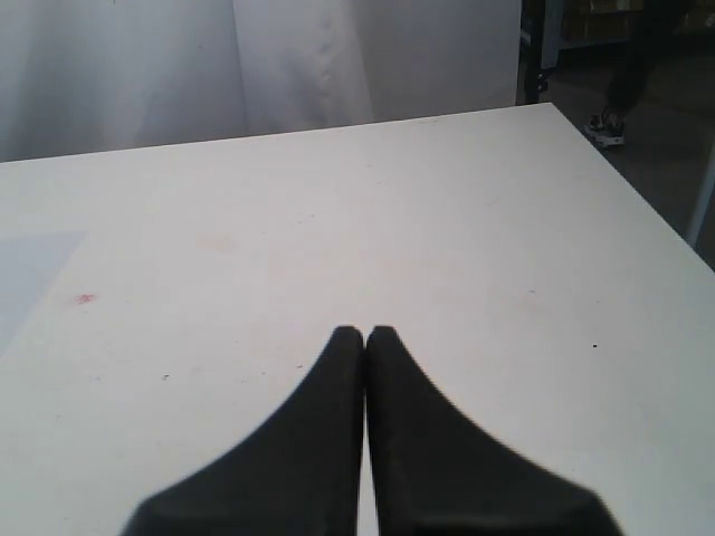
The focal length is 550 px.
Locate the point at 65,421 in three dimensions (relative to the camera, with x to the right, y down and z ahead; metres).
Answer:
(-0.178, 0.108, 0.341)

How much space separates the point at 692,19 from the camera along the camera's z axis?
2.861 m

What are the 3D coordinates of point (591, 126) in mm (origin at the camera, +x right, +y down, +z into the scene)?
(969, -489, 2286)

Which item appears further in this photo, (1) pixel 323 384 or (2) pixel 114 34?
(2) pixel 114 34

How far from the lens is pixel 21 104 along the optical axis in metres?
0.853

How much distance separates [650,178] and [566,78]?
1041 millimetres

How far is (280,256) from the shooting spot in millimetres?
469

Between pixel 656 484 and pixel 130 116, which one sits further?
pixel 130 116

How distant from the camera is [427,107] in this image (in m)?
0.936

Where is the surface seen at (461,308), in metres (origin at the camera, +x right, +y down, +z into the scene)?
(0.076, 0.046, 0.396)

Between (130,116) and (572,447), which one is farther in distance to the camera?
(130,116)

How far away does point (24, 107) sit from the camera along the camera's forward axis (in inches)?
33.73

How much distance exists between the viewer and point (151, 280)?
1.493 feet

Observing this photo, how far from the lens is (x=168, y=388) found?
1.169 ft

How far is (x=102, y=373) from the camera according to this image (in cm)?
37.2

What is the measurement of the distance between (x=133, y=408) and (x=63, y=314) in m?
0.128

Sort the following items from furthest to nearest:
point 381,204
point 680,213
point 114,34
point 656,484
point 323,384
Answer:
point 680,213 > point 114,34 > point 381,204 > point 656,484 > point 323,384

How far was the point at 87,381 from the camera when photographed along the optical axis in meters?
0.367

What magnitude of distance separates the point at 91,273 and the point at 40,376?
117mm

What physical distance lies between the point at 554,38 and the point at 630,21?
0.368 meters

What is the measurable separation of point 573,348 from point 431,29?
2.143 feet

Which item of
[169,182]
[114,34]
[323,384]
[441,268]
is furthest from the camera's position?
[114,34]

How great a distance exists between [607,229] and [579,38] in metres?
2.635
